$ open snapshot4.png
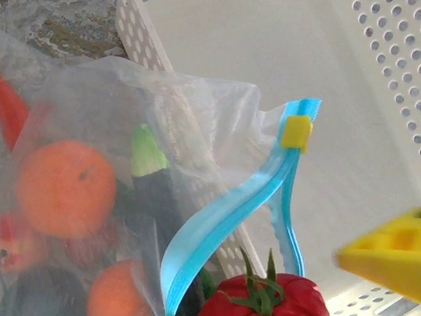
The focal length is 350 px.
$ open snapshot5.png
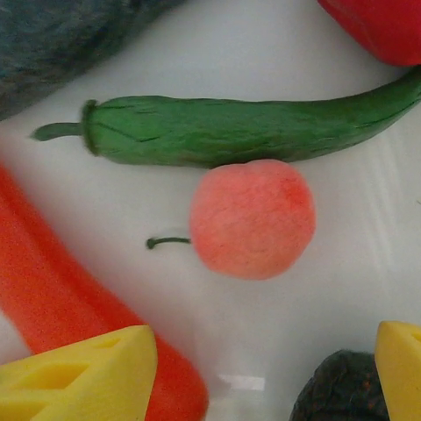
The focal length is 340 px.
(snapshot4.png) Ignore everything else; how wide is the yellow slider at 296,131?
1.0 centimetres
